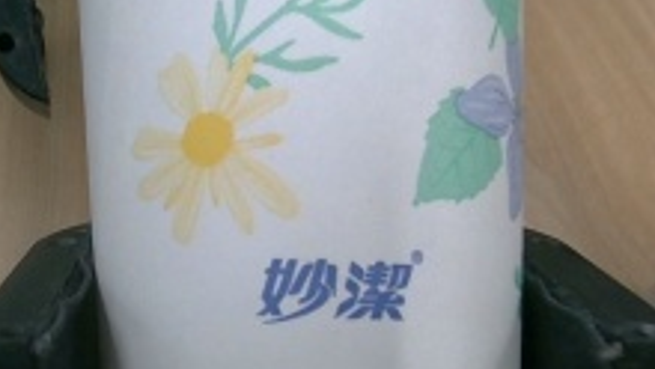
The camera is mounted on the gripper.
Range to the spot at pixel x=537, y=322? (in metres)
Its depth is about 0.083 metres.

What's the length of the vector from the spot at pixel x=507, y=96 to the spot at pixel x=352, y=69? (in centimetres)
Just about 2.0 centimetres.

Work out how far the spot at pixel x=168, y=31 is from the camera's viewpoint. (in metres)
Roughly 0.072 metres from the viewpoint.

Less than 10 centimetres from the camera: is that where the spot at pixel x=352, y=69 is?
yep

